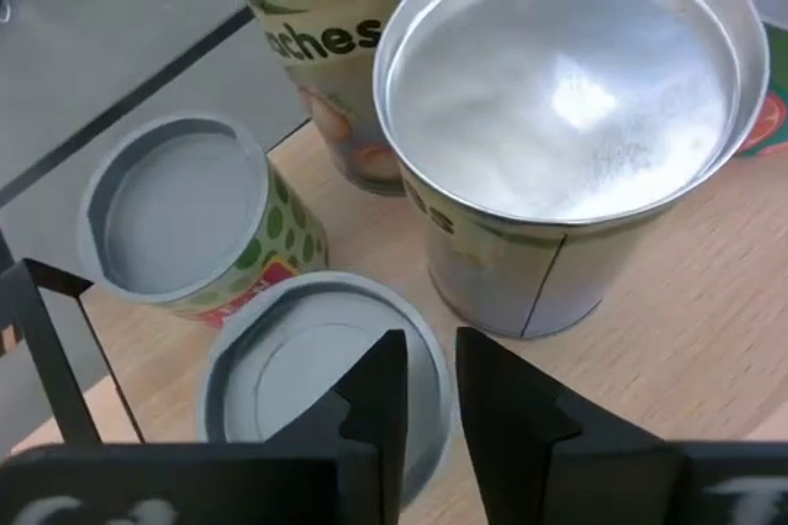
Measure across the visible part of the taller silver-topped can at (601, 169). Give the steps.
Physical size ≈ 5.3 cm
Edges: (400, 169), (717, 169)
Apparent size = 717 - 400 = 317 px
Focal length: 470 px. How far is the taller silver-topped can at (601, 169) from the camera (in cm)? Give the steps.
Distance = focal length · physical size / apparent size = 470 · 5.3 / 317 = 7.9 cm
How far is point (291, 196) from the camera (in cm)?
15.9
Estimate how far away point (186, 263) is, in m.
0.140
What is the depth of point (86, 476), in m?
0.036
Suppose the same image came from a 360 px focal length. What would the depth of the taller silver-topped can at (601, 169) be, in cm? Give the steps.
Distance = focal length · physical size / apparent size = 360 · 5.3 / 317 = 6.0 cm
